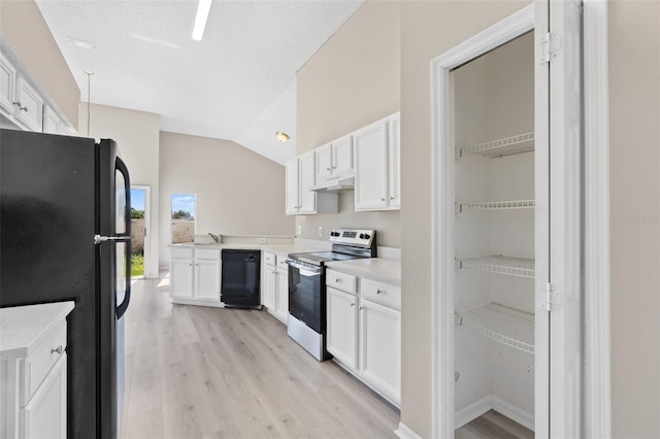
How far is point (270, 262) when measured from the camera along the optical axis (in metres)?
3.95

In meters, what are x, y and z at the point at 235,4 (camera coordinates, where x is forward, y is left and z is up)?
(3.17, 0.95, 2.18)

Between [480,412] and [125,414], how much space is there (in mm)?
2184

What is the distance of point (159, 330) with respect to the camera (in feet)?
11.5

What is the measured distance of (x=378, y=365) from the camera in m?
2.11

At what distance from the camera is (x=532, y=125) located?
166 cm

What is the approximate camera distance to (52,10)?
3.31 m

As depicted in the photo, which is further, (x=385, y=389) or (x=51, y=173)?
(x=385, y=389)

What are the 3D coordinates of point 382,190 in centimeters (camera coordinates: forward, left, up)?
(253, -42, 24)

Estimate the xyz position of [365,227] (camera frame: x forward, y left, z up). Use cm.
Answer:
(321, -36, -8)

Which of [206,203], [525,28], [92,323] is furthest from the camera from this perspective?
[206,203]

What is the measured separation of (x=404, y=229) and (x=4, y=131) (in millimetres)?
1824

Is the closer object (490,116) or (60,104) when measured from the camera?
(490,116)

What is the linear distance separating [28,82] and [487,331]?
3.72 metres

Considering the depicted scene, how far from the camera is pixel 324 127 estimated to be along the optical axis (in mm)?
3928

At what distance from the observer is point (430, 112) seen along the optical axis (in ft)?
5.07

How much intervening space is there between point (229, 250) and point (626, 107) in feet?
13.5

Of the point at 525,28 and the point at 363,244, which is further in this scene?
the point at 363,244

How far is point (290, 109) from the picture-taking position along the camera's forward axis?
5.64m

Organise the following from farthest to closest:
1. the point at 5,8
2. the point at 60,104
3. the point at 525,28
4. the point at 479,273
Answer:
the point at 60,104 → the point at 5,8 → the point at 479,273 → the point at 525,28

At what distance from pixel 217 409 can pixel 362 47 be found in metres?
3.40

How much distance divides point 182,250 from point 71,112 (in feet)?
7.87

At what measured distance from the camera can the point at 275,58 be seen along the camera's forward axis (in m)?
4.19
